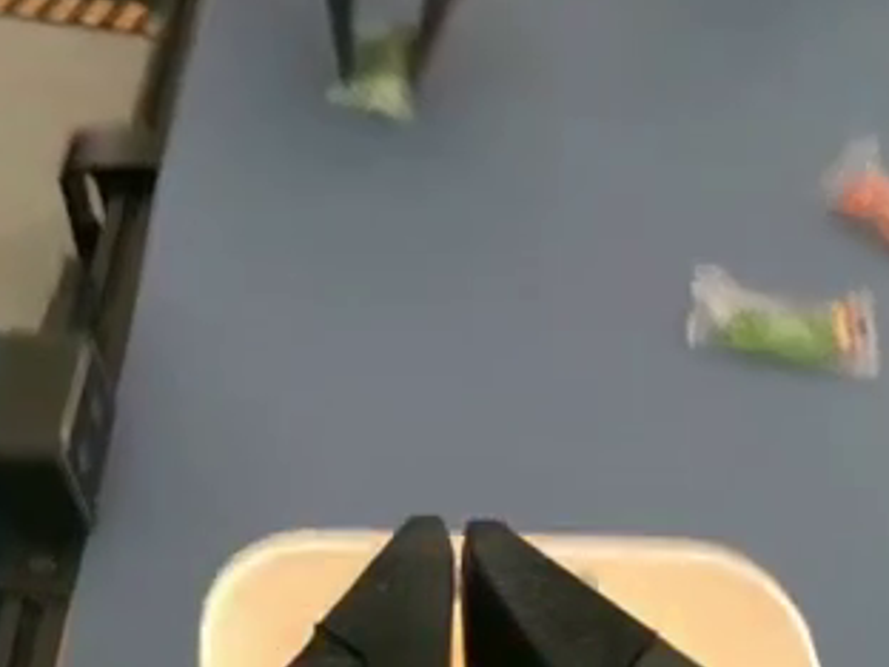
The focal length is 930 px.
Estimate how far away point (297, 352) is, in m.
0.341
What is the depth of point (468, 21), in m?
0.481
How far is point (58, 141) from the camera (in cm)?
159.1
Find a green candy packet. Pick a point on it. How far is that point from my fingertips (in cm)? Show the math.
Where the fingertips would meet: at (468, 549), depth ≈ 10.9 cm
Green candy packet: at (816, 334), depth ≈ 37.6 cm
Ahead = object depth - fingertip depth = 37.6 - 10.9 = 26.7 cm
Right of the fingertips ≈ 16.8 cm
Down from the fingertips ≈ -4.2 cm
Straight-line distance = sqrt(ahead^2 + right^2 + down^2) = sqrt(26.7^2 + 16.8^2 + (-4.2)^2) = 31.8 cm
